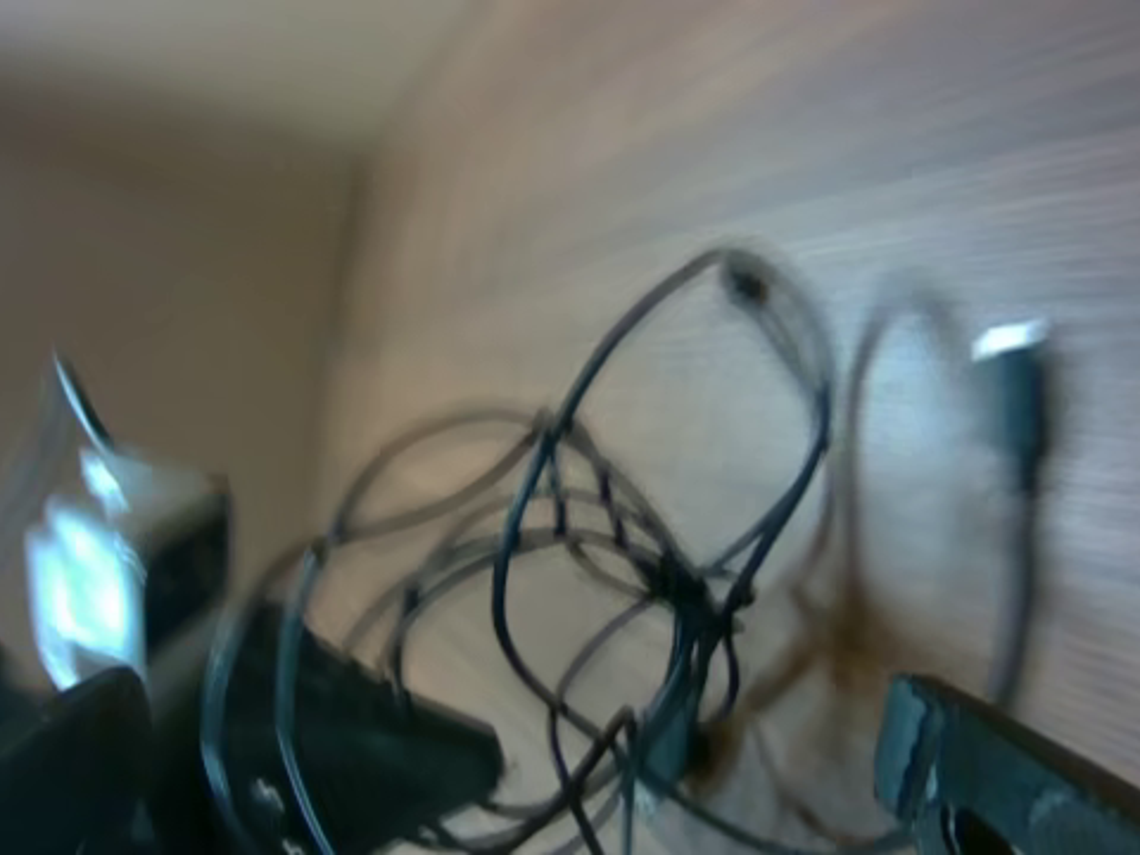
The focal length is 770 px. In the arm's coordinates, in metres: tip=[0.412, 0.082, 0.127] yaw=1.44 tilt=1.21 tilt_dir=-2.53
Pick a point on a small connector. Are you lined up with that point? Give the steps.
Small connector: pixel (1010, 347)
Going straight down, the gripper lands at: (1115, 704)
Gap right in the image ≈ -0.005 m
Gap up in the image ≈ 0.083 m
Image right, in the arm's axes = (cos(yaw), sin(yaw)) = (cos(1.44), sin(1.44)) = (0.130, 0.991)
Image up, in the arm's axes = (-sin(yaw), cos(yaw)) = (-0.991, 0.130)
Move = gap right · image right + gap up · image up = -0.005 · (0.130, 0.991) + 0.083 · (-0.991, 0.130) = (-0.083, 0.006) m
Target = tip + move = (0.412, 0.082) + (-0.083, 0.006) = (0.329, 0.088) m
Distance to move = √((-0.083)² + 0.006²) = 0.083 m
Lined up (within 0.02 m)? 0.083 ≥ 0.02, so no
